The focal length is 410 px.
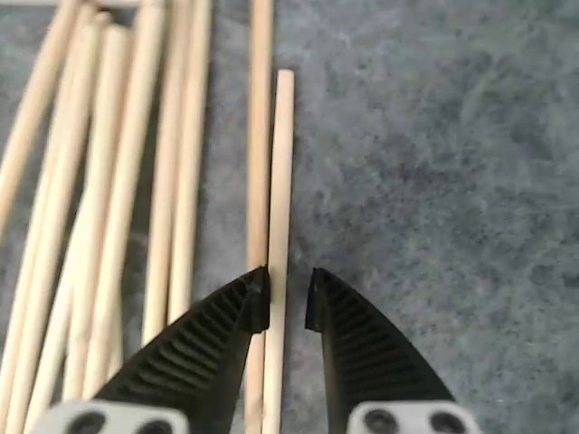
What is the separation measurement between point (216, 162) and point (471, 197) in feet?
0.252

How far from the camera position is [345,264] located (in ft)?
0.414

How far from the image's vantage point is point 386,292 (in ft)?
0.416

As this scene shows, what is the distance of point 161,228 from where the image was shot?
12.4 centimetres

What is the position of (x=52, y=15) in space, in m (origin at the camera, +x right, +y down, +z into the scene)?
(-0.074, -0.060, 0.122)

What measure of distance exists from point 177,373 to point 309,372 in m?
0.057

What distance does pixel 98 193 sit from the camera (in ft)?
0.396

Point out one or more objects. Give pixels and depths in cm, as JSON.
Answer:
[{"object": "neighbour stick", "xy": [260, 135], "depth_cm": 12.0}, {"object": "outer chopstick", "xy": [281, 171], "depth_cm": 12.2}]

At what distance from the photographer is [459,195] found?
121 mm

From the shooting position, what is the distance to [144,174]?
12.5 centimetres

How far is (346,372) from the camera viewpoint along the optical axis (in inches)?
3.47

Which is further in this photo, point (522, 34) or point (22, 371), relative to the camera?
point (22, 371)

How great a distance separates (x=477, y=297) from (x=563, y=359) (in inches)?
1.29

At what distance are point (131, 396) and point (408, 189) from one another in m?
0.089

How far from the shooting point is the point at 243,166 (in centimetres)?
12.3

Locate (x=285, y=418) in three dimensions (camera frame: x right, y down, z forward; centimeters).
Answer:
(-0.4, 6.6, 13.4)
